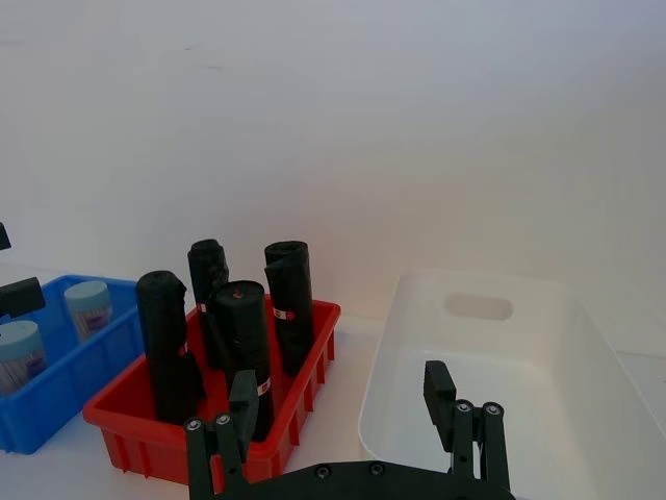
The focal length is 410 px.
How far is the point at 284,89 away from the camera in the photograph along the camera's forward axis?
1.709 ft

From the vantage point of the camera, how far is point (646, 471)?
0.280 meters

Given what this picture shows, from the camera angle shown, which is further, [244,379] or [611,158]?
[611,158]

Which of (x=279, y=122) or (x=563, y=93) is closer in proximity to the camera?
(x=563, y=93)

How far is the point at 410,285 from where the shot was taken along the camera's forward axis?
1.633 ft

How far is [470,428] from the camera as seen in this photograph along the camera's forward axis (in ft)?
0.453

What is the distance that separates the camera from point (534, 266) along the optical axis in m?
0.514

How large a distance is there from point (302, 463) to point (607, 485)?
0.255 metres

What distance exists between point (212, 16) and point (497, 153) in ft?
1.284

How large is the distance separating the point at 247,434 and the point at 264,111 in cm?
47.0

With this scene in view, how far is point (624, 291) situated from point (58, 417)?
0.649 m

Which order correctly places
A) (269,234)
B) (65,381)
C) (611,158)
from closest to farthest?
(65,381), (611,158), (269,234)

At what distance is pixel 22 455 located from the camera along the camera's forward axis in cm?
38.7

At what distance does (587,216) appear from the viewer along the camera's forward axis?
47.5 centimetres

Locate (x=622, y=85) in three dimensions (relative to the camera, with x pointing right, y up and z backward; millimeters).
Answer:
(300, 170, -418)

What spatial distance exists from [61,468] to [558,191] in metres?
0.587

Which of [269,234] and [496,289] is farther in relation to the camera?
[269,234]

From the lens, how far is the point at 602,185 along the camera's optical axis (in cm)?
45.8

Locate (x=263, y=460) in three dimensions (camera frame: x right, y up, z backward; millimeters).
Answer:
(-53, -163, -316)

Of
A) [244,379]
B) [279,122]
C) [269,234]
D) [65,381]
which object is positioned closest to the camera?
[244,379]

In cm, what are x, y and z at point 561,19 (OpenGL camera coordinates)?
(23.3, 23.5, -41.2)

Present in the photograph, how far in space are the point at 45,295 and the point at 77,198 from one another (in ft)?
0.657

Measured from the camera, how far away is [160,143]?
0.600 meters
